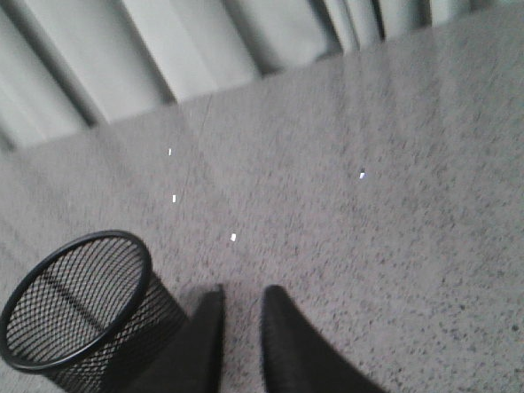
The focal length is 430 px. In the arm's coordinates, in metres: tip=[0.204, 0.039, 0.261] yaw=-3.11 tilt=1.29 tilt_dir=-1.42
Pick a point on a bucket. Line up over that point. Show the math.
Bucket: pixel (76, 306)
Where the gripper would land: below the image
Gap right in the image ≈ -0.149 m
Gap up in the image ≈ 0.111 m
Image right, in the arm's axes = (cos(yaw), sin(yaw)) = (cos(-3.11), sin(-3.11)) = (-1.000, -0.032)
Image up, in the arm's axes = (-sin(yaw), cos(yaw)) = (0.032, -1.000)
Move = gap right · image right + gap up · image up = -0.149 · (-1.000, -0.032) + 0.111 · (0.032, -1.000) = (0.153, -0.106) m
Target = tip + move = (0.204, 0.039) + (0.153, -0.106) = (0.357, -0.067) m
Length of the move = √(0.153² + (-0.106)²) = 0.186 m
Lined up before moving (within 0.02 m)? 0.186 ≥ 0.02, so no
